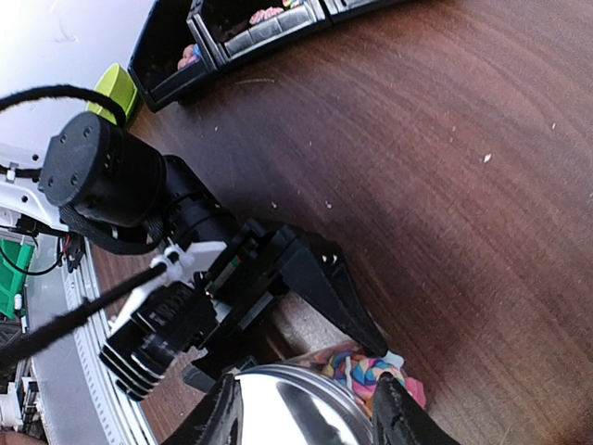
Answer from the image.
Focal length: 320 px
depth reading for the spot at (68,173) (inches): 5.4
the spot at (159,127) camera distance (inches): 14.7
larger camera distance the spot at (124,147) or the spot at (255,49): spot at (255,49)
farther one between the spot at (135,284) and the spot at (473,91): spot at (473,91)
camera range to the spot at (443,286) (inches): 6.7
